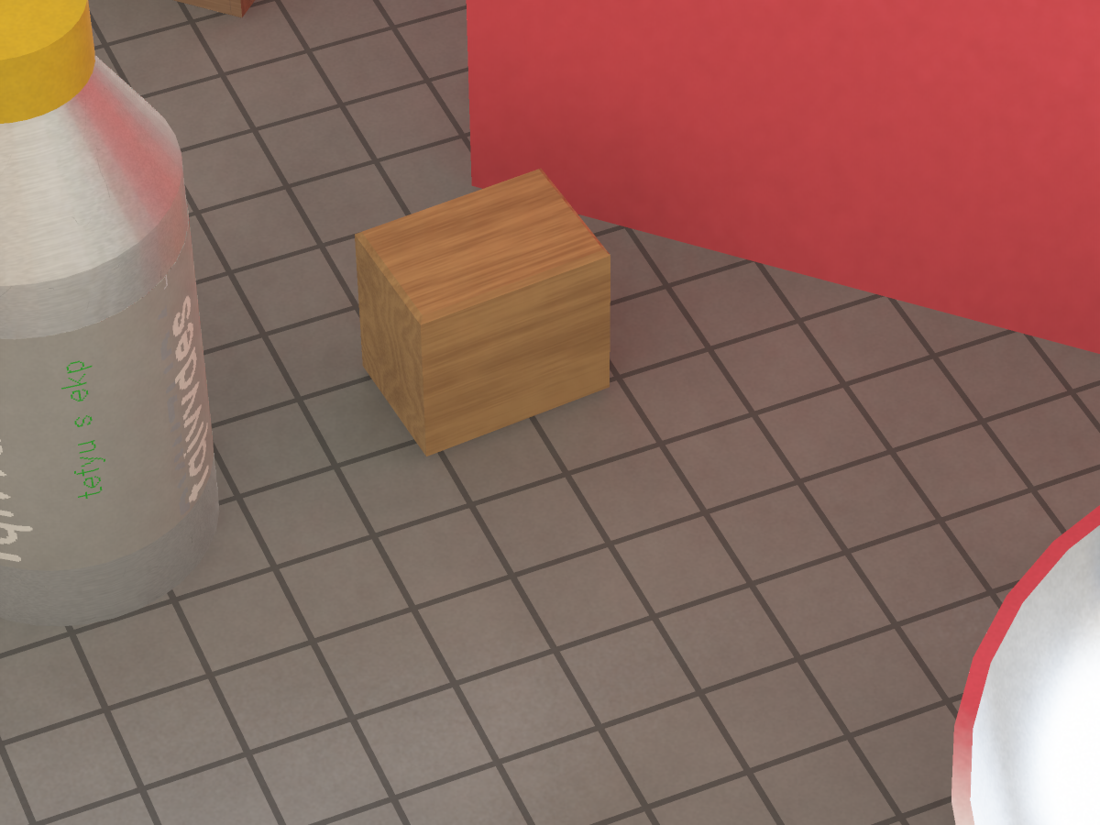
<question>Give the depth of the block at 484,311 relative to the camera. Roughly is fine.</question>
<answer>63 cm</answer>
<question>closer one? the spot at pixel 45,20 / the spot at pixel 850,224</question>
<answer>the spot at pixel 45,20</answer>
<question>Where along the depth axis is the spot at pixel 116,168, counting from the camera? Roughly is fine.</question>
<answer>56 cm</answer>
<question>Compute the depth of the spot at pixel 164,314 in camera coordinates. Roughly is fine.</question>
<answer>58 cm</answer>
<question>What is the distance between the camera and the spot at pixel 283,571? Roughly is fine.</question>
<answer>63 cm</answer>
